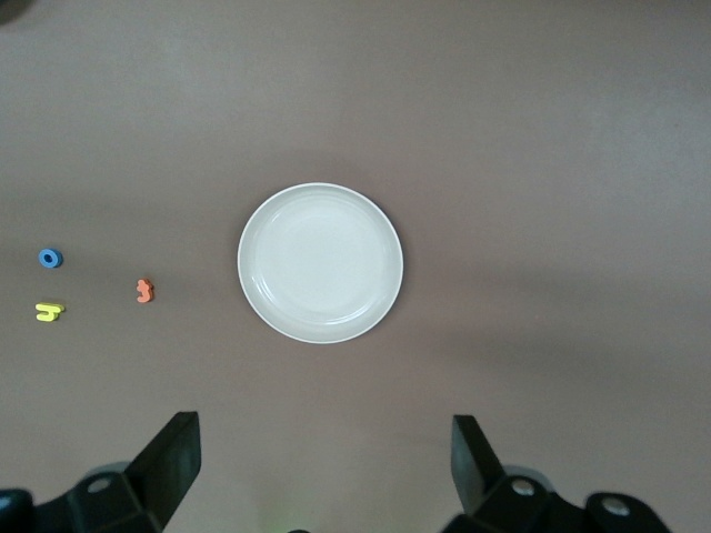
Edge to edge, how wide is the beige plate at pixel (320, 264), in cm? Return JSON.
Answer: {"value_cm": 20.1}
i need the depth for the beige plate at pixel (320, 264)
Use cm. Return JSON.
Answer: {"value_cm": 53.5}
